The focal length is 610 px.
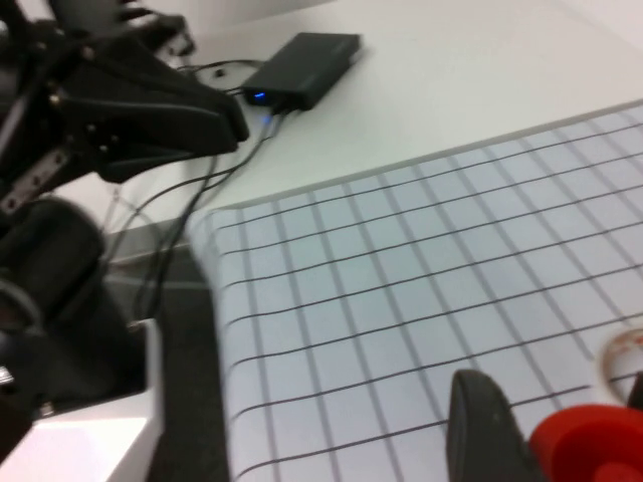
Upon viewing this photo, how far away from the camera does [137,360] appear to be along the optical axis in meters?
0.535

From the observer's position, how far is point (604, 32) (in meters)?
0.846

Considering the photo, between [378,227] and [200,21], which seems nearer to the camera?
[378,227]

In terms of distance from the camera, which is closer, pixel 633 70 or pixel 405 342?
pixel 405 342

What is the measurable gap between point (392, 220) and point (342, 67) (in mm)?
415

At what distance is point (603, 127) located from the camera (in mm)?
646

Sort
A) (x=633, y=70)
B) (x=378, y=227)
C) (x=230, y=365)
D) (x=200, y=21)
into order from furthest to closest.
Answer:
1. (x=200, y=21)
2. (x=633, y=70)
3. (x=378, y=227)
4. (x=230, y=365)

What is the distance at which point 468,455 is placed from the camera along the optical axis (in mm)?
83

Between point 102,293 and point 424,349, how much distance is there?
261mm

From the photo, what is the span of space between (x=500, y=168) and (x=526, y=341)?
0.230 meters

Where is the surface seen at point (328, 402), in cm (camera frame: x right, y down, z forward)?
(1.0, 11.2, 44.5)

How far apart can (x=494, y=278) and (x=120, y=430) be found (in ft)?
1.067

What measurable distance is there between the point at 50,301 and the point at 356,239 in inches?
10.79

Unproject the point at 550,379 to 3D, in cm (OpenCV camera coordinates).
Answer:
(16.5, 9.1, 42.7)

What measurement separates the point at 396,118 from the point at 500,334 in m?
0.384

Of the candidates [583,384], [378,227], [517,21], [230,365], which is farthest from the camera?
[517,21]

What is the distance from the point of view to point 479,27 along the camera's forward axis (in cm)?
93.6

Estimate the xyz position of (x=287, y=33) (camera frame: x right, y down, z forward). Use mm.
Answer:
(-48, -400, 1130)

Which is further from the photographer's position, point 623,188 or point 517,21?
point 517,21

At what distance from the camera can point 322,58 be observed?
0.910 metres

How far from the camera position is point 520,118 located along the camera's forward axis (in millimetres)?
720

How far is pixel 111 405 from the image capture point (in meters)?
0.498

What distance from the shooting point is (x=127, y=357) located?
0.522 metres
